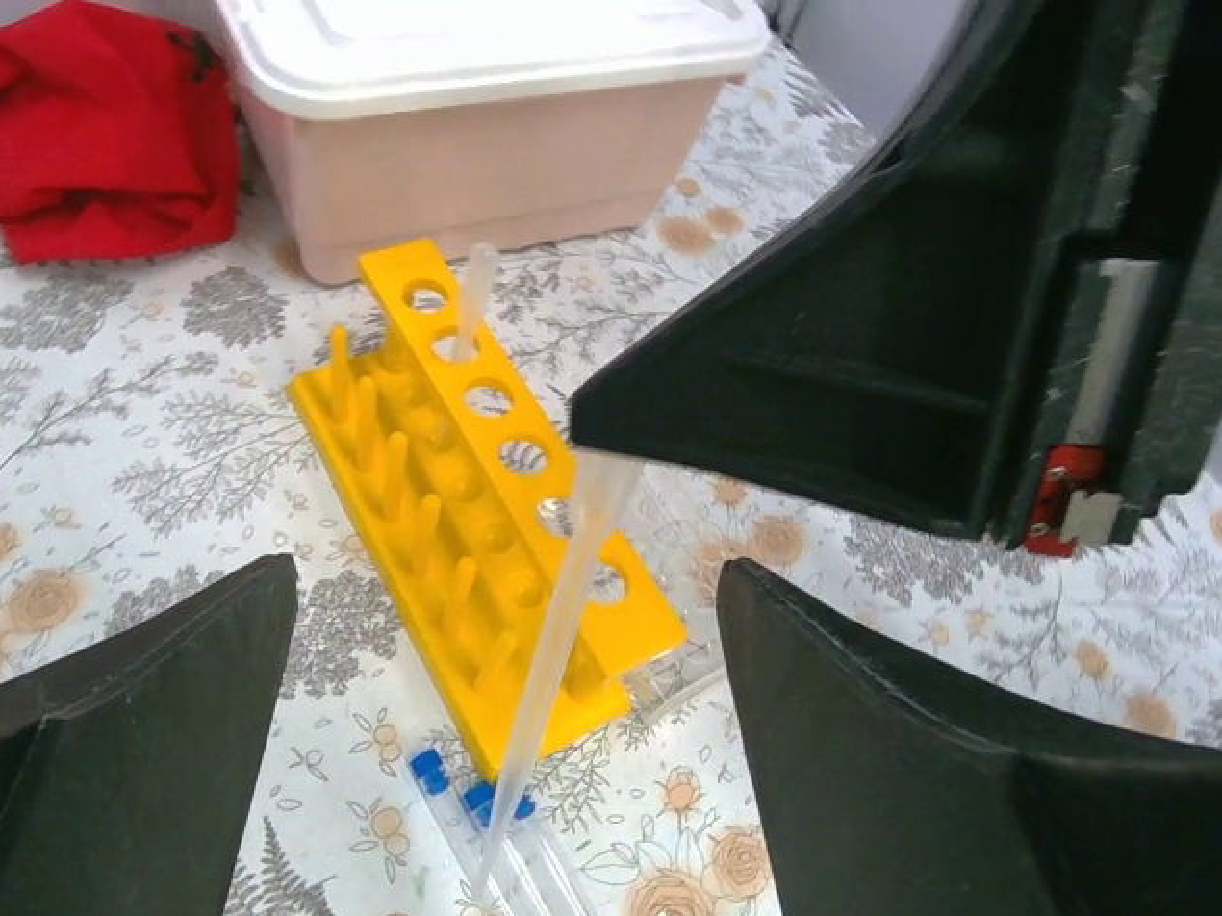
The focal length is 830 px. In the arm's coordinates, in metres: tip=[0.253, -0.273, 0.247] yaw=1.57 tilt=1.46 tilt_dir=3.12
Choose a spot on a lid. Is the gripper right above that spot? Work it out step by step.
Lid: at (345, 58)
Where the gripper would land: (406, 828)
Offset right in the image ≈ -0.063 m
Offset up in the image ≈ 0.295 m
Image right, in the arm's axes = (cos(yaw), sin(yaw)) = (cos(1.57), sin(1.57)) = (0.001, 1.000)
Image up, in the arm's axes = (-sin(yaw), cos(yaw)) = (-1.000, 0.001)
Move = offset right × image right + offset up × image up = -0.063 × (0.001, 1.000) + 0.295 × (-1.000, 0.001) = (-0.295, -0.063) m
Target = tip + move = (0.253, -0.273) + (-0.295, -0.063) = (-0.042, -0.336) m
Length of the move = √((-0.295)² + (-0.063)²) = 0.302 m
Lined up (within 0.02 m)? 0.302 ≥ 0.02, so no
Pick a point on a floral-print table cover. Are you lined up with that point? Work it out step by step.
Floral-print table cover: at (10, 453)
Where the gripper would land: (406, 828)
Offset right in the image ≈ -0.207 m
Offset up in the image ≈ 0.164 m
Image right, in the arm's axes = (cos(yaw), sin(yaw)) = (cos(1.57), sin(1.57)) = (0.001, 1.000)
Image up, in the arm's axes = (-sin(yaw), cos(yaw)) = (-1.000, 0.001)
Move = offset right × image right + offset up × image up = -0.207 × (0.001, 1.000) + 0.164 × (-1.000, 0.001) = (-0.164, -0.207) m
Target = tip + move = (0.253, -0.273) + (-0.164, -0.207) = (0.089, -0.480) m
Length of the move = √((-0.164)² + (-0.207)²) = 0.264 m
Lined up (within 0.02 m)? 0.264 ≥ 0.02, so no
